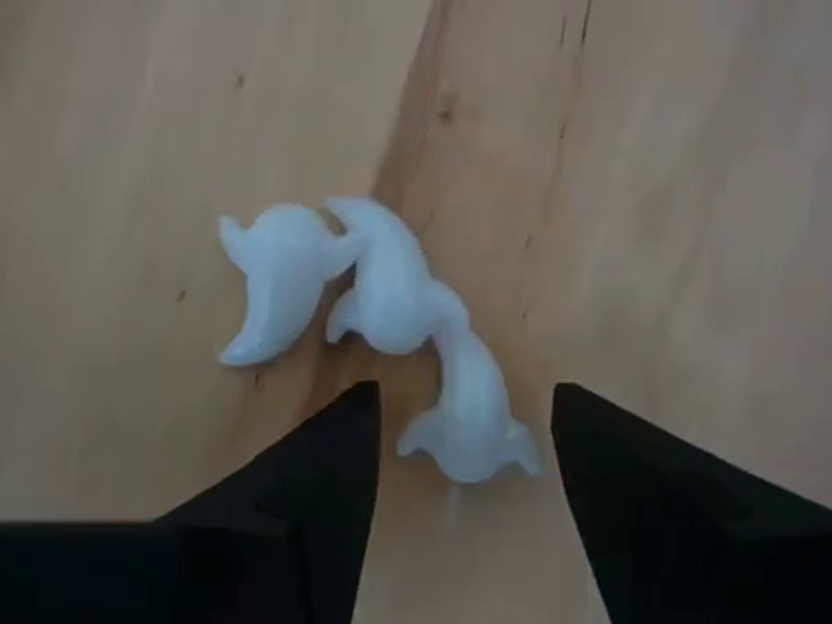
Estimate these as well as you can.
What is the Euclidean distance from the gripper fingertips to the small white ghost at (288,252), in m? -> 0.047 metres.
